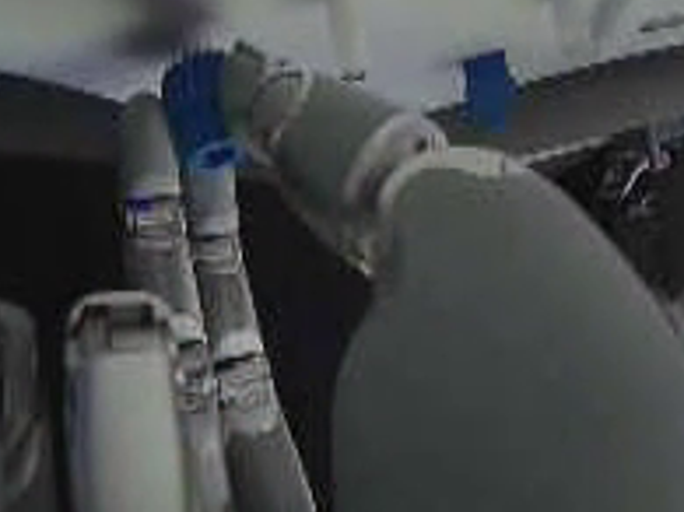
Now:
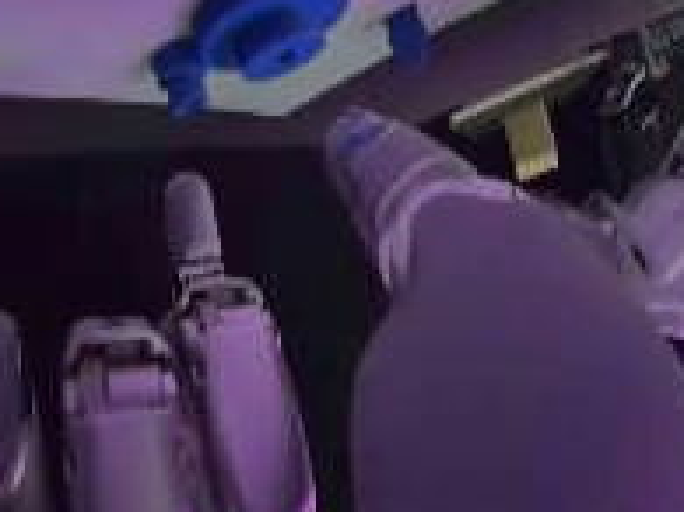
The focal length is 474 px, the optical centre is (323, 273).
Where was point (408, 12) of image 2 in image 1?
[497, 58]
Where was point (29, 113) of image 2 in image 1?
out of view
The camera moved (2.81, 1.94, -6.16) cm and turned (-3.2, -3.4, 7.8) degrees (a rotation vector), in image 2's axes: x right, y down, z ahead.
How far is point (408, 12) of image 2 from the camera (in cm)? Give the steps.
Match in image 1: (497, 58)
Lens distortion: too large to triangulate
Estimated depth ≈ 22.8 cm
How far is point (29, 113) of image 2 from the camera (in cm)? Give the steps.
Match in image 1: out of view, so can't triangulate
Estimated depth ≈ 16.3 cm
